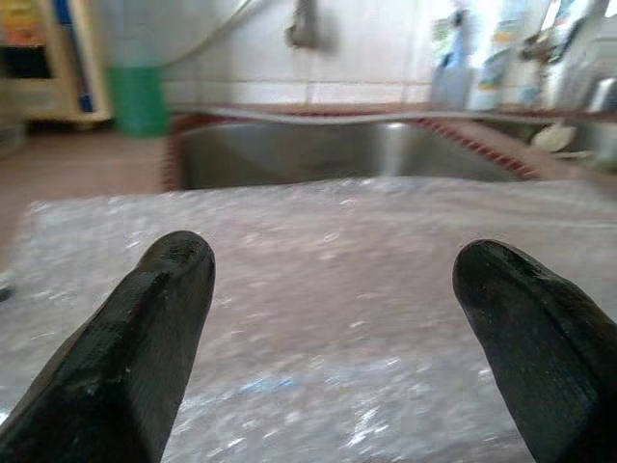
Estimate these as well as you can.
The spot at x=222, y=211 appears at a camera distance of 26.8 cm.
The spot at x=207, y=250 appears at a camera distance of 9.8 cm.
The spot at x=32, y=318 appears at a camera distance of 18.2 cm.
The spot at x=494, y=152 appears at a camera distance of 50.0 cm.
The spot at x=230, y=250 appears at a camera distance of 23.3 cm.
